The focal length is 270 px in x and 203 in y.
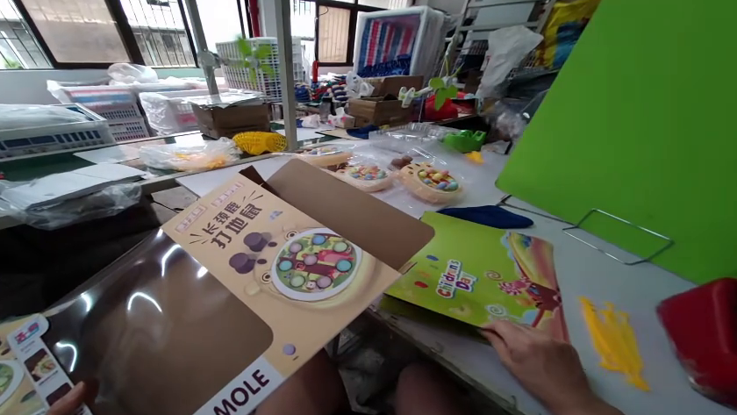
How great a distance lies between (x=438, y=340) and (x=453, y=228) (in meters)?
0.351

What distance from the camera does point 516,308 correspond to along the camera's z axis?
495 mm

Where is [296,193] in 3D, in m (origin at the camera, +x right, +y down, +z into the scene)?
(-0.110, -0.027, 0.402)

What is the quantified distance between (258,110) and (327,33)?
16.206 feet

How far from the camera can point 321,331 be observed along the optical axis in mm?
250

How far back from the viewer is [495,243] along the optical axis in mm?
661

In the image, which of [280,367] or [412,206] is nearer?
[280,367]

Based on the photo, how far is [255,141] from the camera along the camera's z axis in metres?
1.078

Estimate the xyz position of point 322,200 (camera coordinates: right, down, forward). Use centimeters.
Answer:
(-6.8, -1.3, 39.2)

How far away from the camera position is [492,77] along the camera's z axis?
2.210m

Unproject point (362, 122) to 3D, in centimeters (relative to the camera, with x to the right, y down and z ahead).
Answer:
(-4.7, -62.5, 159.0)

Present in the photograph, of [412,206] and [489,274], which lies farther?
[412,206]

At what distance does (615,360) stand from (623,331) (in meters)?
0.079

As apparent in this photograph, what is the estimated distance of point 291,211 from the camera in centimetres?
31.6

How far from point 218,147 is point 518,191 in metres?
0.978

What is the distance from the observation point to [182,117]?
1850mm

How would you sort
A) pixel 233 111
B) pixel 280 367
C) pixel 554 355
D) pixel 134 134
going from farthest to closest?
1. pixel 134 134
2. pixel 233 111
3. pixel 554 355
4. pixel 280 367

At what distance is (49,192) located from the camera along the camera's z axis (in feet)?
1.957

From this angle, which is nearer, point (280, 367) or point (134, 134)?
point (280, 367)

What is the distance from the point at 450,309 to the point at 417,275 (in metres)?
0.091

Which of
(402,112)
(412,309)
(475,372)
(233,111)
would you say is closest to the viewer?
(475,372)

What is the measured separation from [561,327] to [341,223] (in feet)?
1.337

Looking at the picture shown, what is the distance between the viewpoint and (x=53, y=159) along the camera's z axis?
39.59 inches
